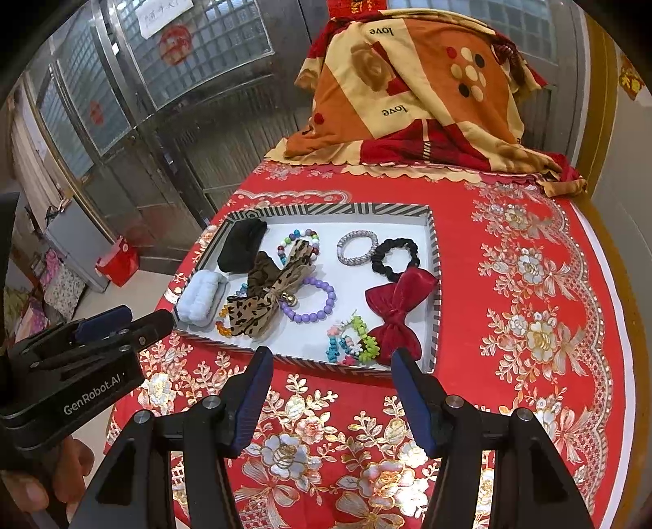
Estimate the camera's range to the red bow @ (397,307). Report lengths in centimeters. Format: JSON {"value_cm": 25.4}
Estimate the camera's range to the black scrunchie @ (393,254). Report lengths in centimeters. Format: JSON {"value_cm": 32.1}
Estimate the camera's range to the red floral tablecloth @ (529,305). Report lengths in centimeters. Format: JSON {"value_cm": 23.9}
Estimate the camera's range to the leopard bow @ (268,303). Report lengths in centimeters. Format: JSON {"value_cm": 28.3}
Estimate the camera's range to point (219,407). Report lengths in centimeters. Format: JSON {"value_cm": 7.3}
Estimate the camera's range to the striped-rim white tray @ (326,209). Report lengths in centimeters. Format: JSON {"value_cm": 36.2}
